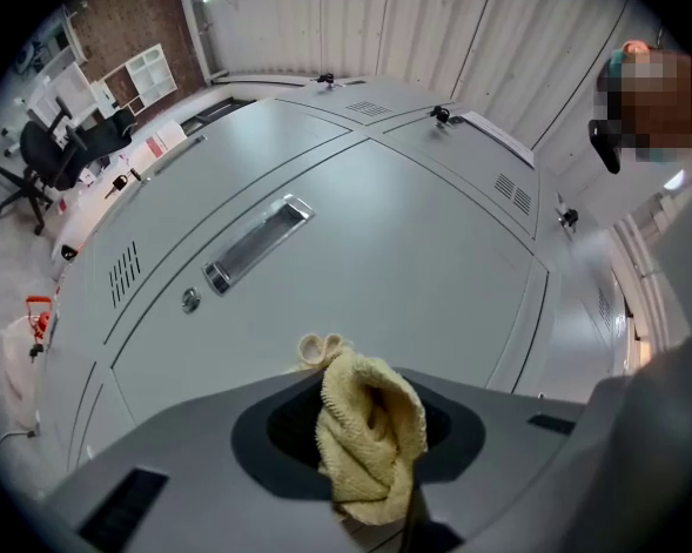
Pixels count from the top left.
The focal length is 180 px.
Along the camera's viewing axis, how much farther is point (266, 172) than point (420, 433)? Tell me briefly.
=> Around 0.119 meters deeper.
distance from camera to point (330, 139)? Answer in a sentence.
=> I'd estimate 0.207 meters.
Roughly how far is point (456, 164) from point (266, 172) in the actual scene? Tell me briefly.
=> Around 0.249 meters, point to point.
